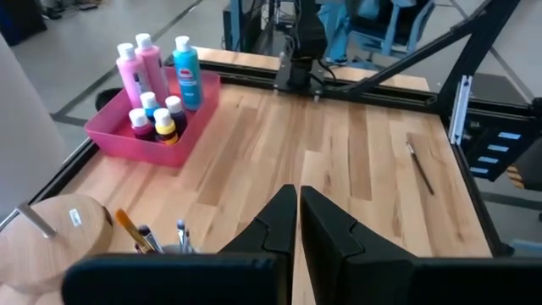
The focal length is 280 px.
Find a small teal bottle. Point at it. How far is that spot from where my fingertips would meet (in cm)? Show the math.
Where the fingertips would meet: pixel (298, 202), depth ≈ 11.0 cm
Small teal bottle: pixel (185, 53), depth ≈ 56.0 cm
Forward = object depth − fingertip depth = 56.0 − 11.0 = 45.0 cm
Right of the fingertips ≈ -19.0 cm
Down from the fingertips ≈ -22.6 cm
Total distance = √(forward² + right² + down²) = √(45.0² + (-19.0)² + (-22.6)²) = 53.8 cm
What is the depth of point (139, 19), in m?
3.339
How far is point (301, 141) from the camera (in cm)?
59.5
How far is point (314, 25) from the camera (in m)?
0.617
